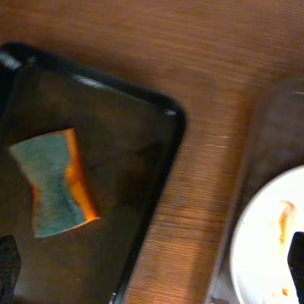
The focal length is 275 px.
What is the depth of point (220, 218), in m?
0.285
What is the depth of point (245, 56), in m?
0.286
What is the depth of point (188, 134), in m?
0.286
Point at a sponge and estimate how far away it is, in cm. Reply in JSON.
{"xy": [57, 181], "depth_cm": 25.6}
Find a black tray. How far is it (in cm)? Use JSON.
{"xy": [127, 170], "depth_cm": 28.4}
